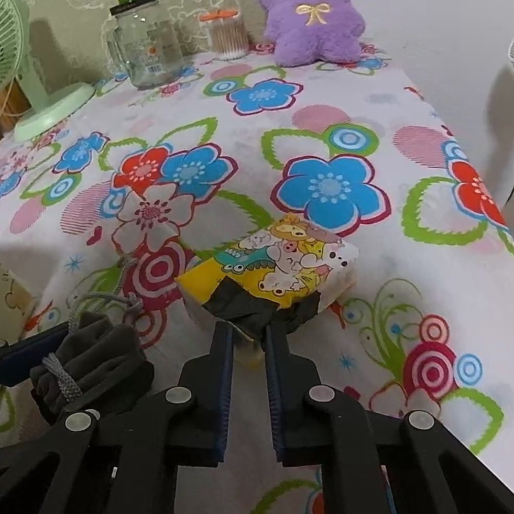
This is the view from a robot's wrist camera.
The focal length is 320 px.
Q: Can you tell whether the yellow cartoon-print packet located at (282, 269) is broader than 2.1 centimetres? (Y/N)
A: Y
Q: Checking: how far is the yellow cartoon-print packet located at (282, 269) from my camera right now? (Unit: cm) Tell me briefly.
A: Estimated at 14 centimetres.
